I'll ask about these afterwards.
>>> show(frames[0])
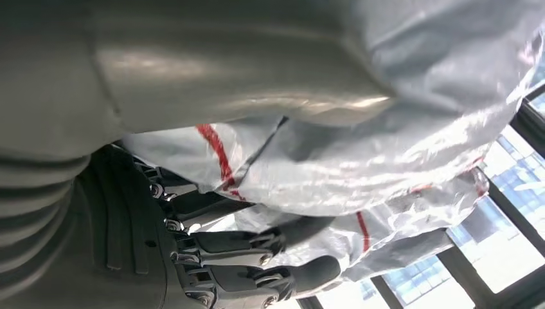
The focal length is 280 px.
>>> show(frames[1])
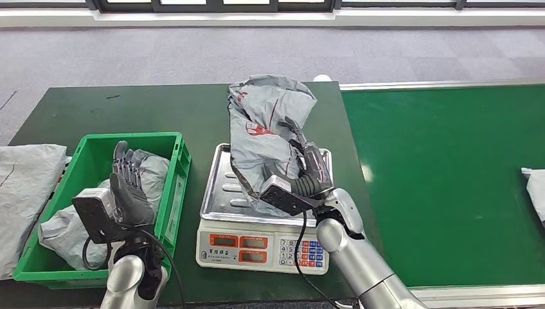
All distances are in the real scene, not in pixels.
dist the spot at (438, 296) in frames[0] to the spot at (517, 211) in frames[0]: 0.8 metres.
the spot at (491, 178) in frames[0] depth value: 2.0 metres.
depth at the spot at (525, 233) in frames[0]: 1.9 metres.
